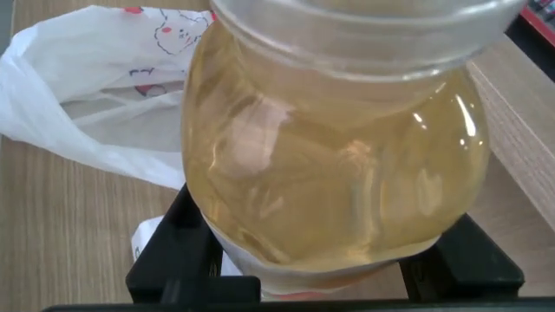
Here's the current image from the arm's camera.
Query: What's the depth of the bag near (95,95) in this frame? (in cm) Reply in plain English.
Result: Measured from the camera, the bag near (95,95) is 32.6 cm away.
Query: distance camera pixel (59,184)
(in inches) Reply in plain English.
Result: The camera sees pixel (59,184) at a depth of 10.4 in.
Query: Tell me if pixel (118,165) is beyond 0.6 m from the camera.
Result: No.
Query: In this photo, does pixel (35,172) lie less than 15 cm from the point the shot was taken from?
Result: No.
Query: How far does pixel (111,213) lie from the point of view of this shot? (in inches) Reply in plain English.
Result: In camera coordinates, pixel (111,213) has a depth of 10.7 in.
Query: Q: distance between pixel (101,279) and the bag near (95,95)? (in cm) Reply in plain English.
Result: Straight-line distance, pixel (101,279) to the bag near (95,95): 20.4 cm.
